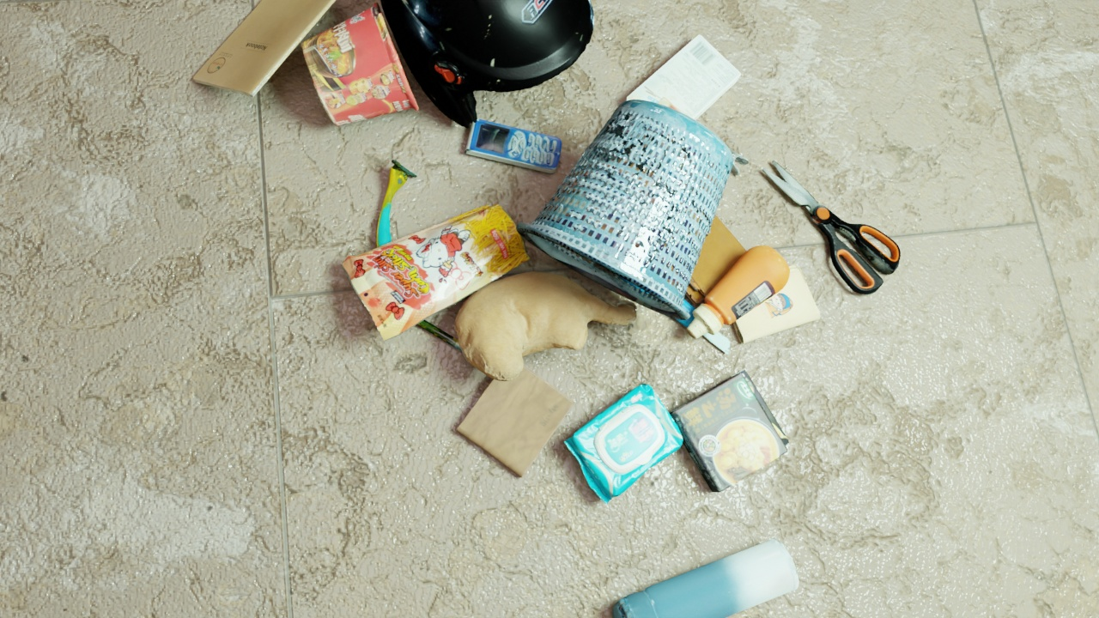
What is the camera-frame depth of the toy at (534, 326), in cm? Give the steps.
Opposite edges: (480, 371), (631, 304)
Real size parallel to the image plane: about 20.2 cm
Size in the image = sqrt((631 - 480)^2 + (371 - 304)^2) = 165 px
Focal length: about 790 px
Depth = focal length * real size / size in the image = 790 * 20.2 / 165 = 96.7 cm
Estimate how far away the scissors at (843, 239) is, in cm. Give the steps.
Opposite edges: (770, 162), (883, 275)
Real size parallel to the image plane: about 22.1 cm
Size in the image = sqrt((883 - 770)^2 + (275 - 162)^2) = 160 px
Depth = focal length * real size / size in the image = 790 * 22.1 / 160 = 109.1 cm
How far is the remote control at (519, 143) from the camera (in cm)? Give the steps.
Opposite edges: (469, 136), (560, 156)
Real size parallel to the image plane: about 12.4 cm
Size in the image = sqrt((560 - 469)^2 + (156 - 136)^2) = 93 px
Depth = focal length * real size / size in the image = 790 * 12.4 / 93 = 105.3 cm
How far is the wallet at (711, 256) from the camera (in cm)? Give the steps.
Opposite edges: (736, 237), (685, 296)
Real size parallel to the image plane: about 10.3 cm
Size in the image = sqrt((736 - 685)^2 + (296 - 237)^2) = 78 px
Depth = focal length * real size / size in the image = 790 * 10.3 / 78 = 104.3 cm
